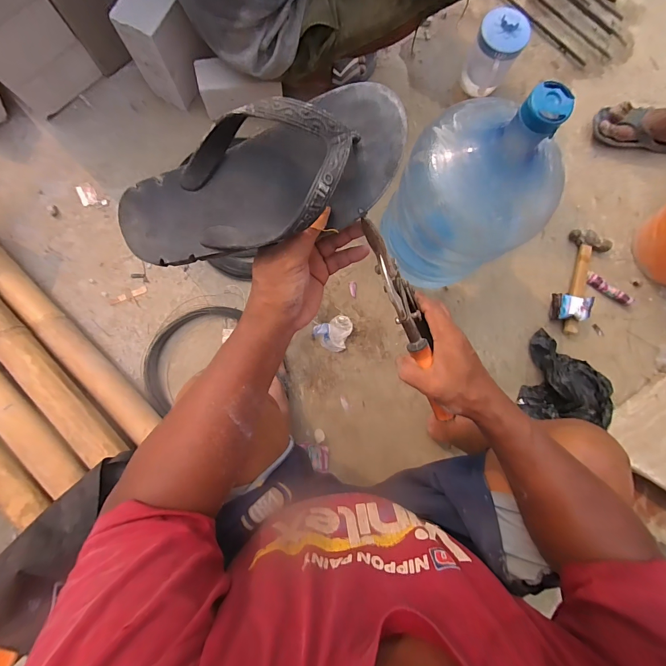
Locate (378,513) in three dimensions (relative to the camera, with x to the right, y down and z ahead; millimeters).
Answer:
(49, 197, 355)

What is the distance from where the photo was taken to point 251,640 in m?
0.196

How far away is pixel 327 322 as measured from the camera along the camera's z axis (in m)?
0.873

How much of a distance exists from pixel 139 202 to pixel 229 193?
7.9 centimetres

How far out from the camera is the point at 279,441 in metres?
0.433

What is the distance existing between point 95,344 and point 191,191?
75.5 centimetres

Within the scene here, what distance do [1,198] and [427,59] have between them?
1291 mm

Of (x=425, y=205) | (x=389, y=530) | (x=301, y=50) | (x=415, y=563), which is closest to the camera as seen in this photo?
(x=415, y=563)

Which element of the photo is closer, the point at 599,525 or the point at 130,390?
the point at 599,525

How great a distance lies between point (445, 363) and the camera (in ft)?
1.039

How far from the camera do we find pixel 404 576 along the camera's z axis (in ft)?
0.916

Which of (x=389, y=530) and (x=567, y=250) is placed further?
(x=567, y=250)

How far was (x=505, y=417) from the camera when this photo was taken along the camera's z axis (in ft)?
1.037

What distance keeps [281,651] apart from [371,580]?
0.327 ft

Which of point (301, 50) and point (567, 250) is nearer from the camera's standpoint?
point (301, 50)

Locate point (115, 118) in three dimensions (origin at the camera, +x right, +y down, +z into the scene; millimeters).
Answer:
(-601, -594, 900)

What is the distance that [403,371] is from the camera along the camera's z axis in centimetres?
32.5

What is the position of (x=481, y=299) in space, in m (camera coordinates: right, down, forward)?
(0.410, -0.094, 0.899)

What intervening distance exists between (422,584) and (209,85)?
1.068m

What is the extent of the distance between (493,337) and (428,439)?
13.13 inches

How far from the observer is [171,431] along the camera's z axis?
284 millimetres

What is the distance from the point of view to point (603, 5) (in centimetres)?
100.3

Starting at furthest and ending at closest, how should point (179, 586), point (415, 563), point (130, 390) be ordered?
point (130, 390) > point (415, 563) > point (179, 586)
